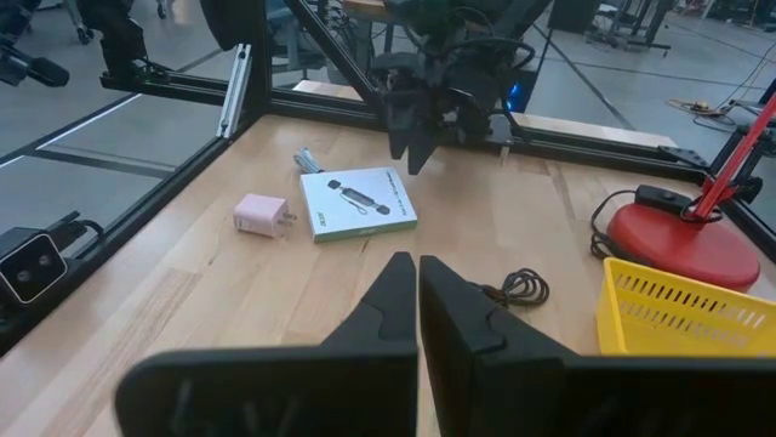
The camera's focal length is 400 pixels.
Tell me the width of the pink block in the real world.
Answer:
4.8 cm.
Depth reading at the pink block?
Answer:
40.4 cm.
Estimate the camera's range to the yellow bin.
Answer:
35.6 cm.
